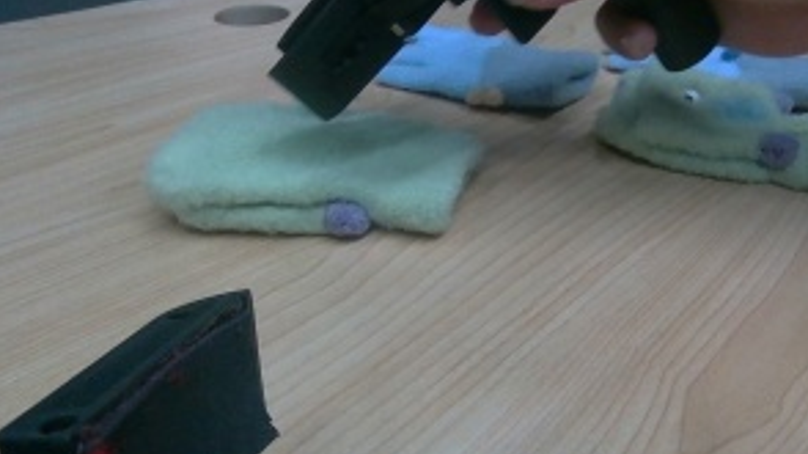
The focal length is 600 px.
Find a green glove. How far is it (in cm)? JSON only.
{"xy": [320, 174], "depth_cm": 21.0}
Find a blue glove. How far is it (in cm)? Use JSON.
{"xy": [498, 75], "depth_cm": 30.2}
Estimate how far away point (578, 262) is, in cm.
20.8
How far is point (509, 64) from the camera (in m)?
0.309
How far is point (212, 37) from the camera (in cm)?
37.1
